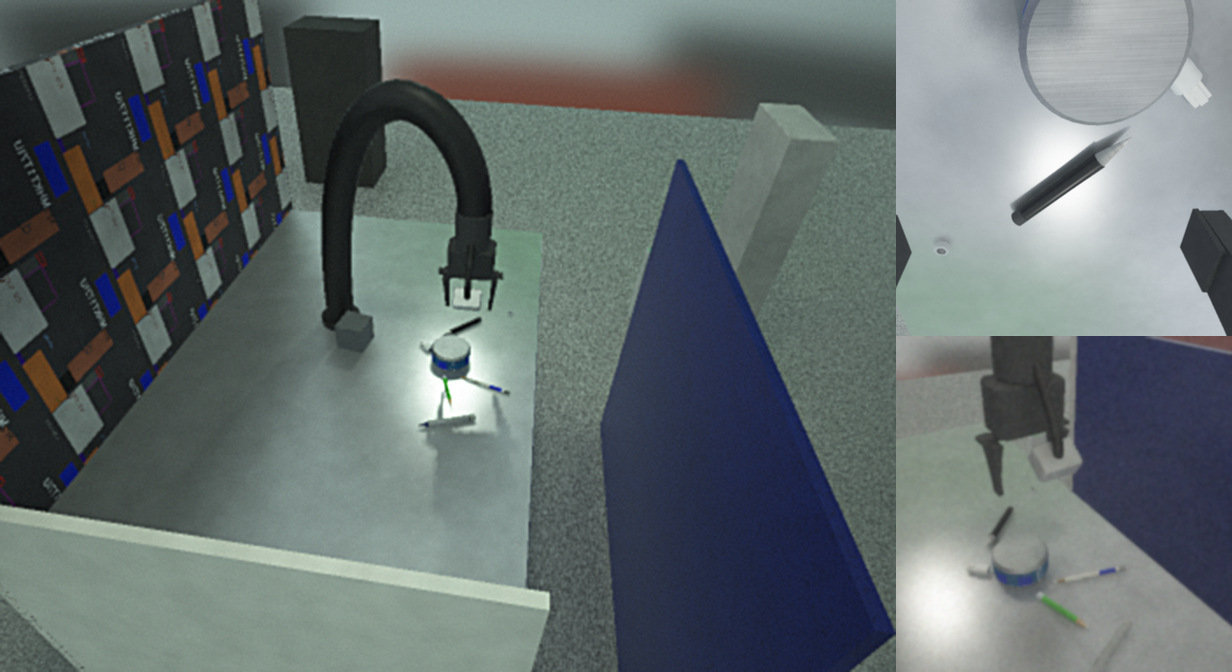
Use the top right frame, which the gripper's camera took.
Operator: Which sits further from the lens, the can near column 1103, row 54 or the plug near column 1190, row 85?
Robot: That would be the plug.
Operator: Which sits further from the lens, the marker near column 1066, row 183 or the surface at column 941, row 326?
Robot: That would be the surface at column 941, row 326.
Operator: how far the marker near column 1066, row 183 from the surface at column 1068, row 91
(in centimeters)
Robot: Somewhere around 8.3 cm.
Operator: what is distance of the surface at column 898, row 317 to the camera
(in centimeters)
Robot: Around 180.0 cm.
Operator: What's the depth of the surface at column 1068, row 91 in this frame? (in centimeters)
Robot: The camera is 15.8 cm from the surface at column 1068, row 91.
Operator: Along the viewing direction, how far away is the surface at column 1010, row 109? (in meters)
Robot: Roughly 0.199 m from the viewpoint.
